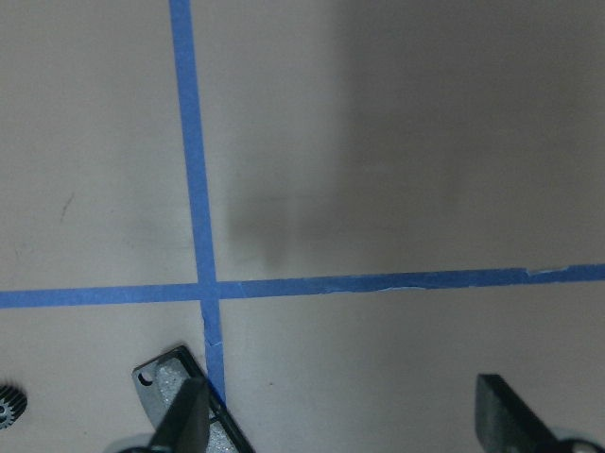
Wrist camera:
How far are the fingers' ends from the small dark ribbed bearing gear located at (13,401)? About 7.9 inches from the small dark ribbed bearing gear located at (13,401).
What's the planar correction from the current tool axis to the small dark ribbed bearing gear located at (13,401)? Aligning the claw with the small dark ribbed bearing gear located at (13,401) in the gripper's own frame takes 7.0 inches left and 2.0 inches down.
